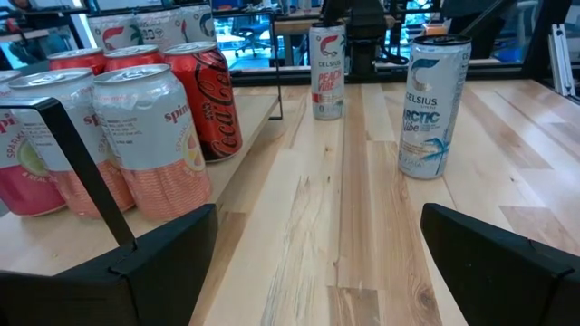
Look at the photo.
Prompt: Suppose you list the objects from nearest to farthest relative to the camera. Is the white can at (327,34) listed earlier than the red can at (140,54)?
A: no
B: yes
Response: A

Prompt: To make the red can at (140,54)'s bounding box enclose the white can at (327,34) as well, do you extend it on the right or left side?
A: left
B: right
Response: B

Prompt: If you set aside whichever of the white can at (327,34) and the red can at (140,54) is farther from the camera, is the white can at (327,34) what remains?
A: yes
B: no
Response: B

Prompt: After mirroring the image left-to-right, is the red can at (140,54) on the left or right side?
A: right
B: left
Response: A

